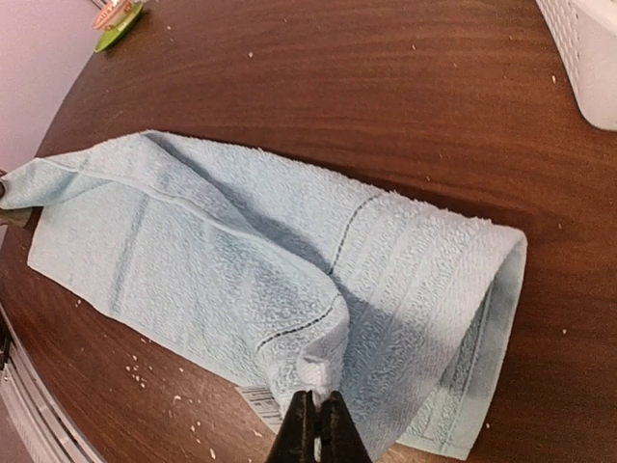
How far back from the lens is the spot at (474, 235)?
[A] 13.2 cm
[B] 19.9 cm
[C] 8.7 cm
[A]
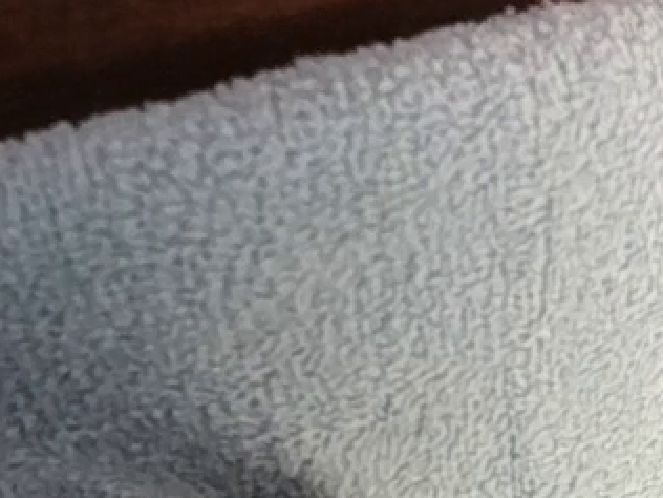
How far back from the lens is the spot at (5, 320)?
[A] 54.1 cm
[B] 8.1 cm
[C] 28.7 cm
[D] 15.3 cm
[B]
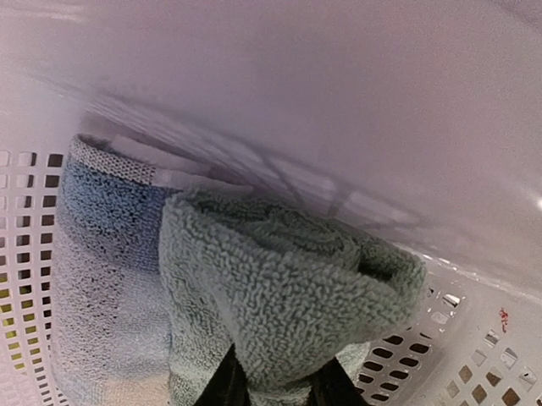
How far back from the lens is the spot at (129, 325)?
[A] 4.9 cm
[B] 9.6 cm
[B]
